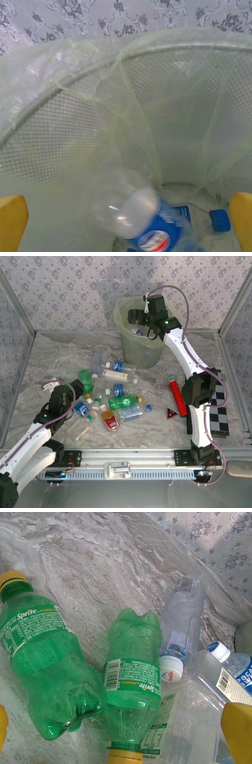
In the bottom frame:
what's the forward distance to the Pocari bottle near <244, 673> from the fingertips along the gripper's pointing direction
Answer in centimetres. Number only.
16.6
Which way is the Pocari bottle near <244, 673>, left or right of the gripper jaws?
right
